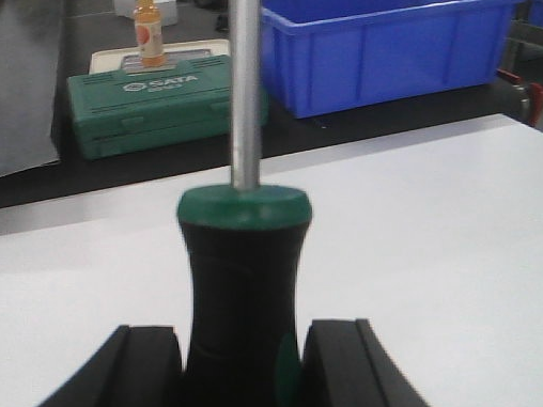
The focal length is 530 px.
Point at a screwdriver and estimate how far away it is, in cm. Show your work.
Position in the image: (244, 229)
Opposite edges: (187, 247), (300, 247)
Size in the image = 300 - 187 = 113 px
Physical size ≈ 2.1 cm
Depth = focal length · physical size / size in the image = 530 · 2.1 / 113 = 9.8 cm
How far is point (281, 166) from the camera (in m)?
0.929
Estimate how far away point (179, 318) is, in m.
0.614
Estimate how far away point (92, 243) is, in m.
0.762
